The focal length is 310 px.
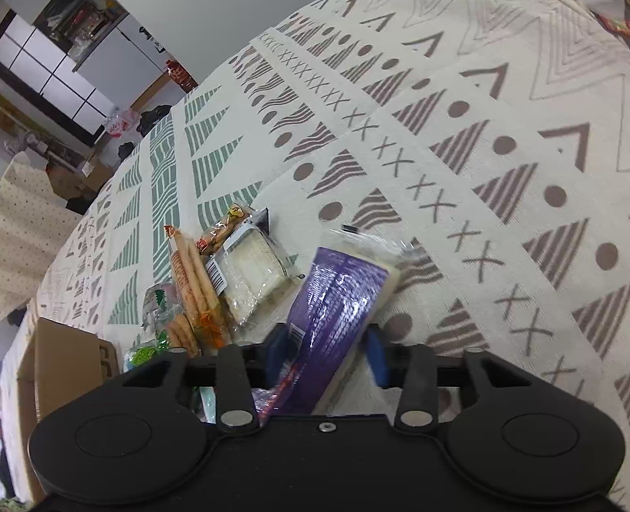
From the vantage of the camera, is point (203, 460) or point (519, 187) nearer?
point (203, 460)

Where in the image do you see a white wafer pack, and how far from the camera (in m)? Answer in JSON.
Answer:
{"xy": [253, 274], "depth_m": 0.184}

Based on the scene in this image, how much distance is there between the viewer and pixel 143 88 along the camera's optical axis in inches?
75.56

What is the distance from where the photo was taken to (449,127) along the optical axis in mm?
178

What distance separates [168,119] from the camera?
16.45 inches

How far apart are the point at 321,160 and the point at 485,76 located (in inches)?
5.76

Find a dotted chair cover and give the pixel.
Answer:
[20,228]

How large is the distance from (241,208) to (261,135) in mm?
84

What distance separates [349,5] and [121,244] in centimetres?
43.4

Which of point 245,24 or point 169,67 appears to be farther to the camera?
point 169,67

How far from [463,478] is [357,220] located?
0.536 ft

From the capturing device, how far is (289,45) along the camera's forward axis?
12.58 inches

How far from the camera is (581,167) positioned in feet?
0.40

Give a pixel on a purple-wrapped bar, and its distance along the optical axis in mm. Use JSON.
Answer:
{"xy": [335, 298], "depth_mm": 129}

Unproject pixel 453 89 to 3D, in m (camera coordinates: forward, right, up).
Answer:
(0.185, 0.101, 0.124)

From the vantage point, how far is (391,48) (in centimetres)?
23.2

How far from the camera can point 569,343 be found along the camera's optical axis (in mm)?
101

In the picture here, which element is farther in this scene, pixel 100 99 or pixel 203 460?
pixel 100 99

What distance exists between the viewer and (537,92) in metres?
0.15

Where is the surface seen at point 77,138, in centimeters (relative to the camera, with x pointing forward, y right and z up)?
(226.3, -246.4, 119.8)
